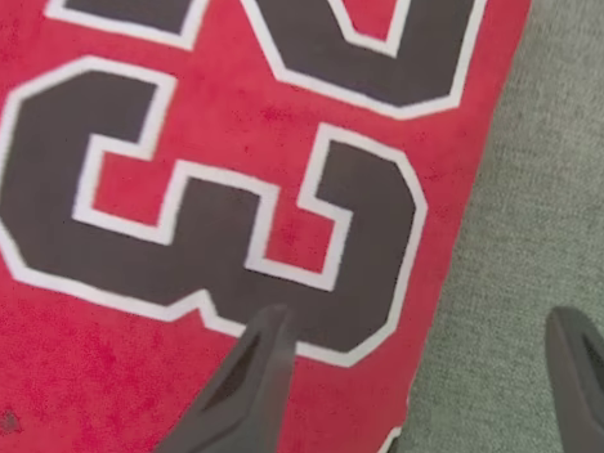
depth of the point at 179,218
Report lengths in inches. The camera is 4.8 in from the point at 179,218.
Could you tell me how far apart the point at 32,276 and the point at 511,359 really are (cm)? About 10.3 cm, straight-line.
